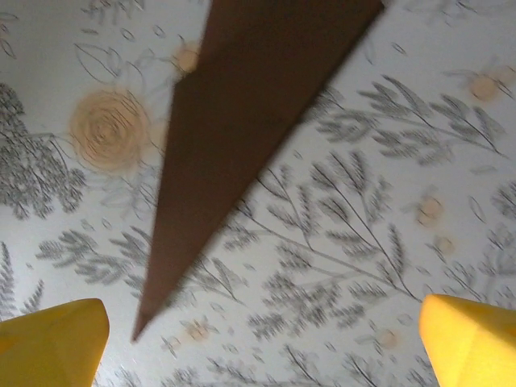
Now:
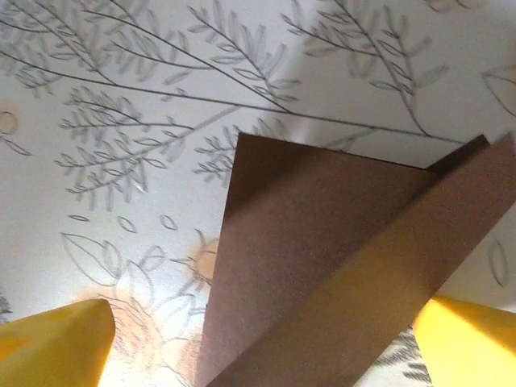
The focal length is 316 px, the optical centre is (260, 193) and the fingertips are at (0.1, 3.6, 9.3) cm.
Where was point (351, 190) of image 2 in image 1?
out of view
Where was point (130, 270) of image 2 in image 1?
[127, 69]
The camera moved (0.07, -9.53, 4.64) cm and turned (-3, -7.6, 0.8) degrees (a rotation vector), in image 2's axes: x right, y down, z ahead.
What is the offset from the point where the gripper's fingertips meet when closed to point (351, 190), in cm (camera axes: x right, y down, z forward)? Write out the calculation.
Match in image 1: out of view, so can't triangulate
Estimated depth ~ 8.0 cm
Right of the camera = (x - centre x) * depth / focal length = (351 - 260) * 8.0 / 316 = 2.3 cm
Down from the camera = (y - centre y) * depth / focal length = (190 - 193) * 8.0 / 316 = -0.1 cm
Offset = (right, down, depth) - fingertips = (2.3, -0.1, 8.0) - (0.1, 3.6, 9.3) = (2.2, -3.7, -1.3) cm
Would the fingertips close on that exact spot? no
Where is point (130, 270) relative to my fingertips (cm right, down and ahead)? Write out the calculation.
Match in image 1: (127, 69)
Lens distortion: small
Corrected for the turn = (127, 69) rotated by (3, 7.6, -0.8) degrees = (170, 57)
Shift in y = 57 - 270 = -213 px
Pixels from centre = 57 - 193 = -136 px
Depth = (focal length * move down - pixels from centre * move ahead) / shift = (316 * (-9.53) - (-136) * 4.64) / (-213) = (-3011.48 - (-631.04)) / (-213) = -2380.44 / (-213) = 11.2 cm
Right of the camera = (x - centre x) * depth / focal length = (130 - 260) * 11.2 / 316 = -4.6 cm
Down from the camera = (y - centre y) * depth / focal length = (270 - 193) * 11.2 / 316 = 2.7 cm
Offset = (right, down, depth) - fingertips = (-4.6, 2.7, 11.2) - (0.1, 3.6, 9.3) = (-4.7, -0.9, 1.9) cm
Would the fingertips close on that exact spot? no
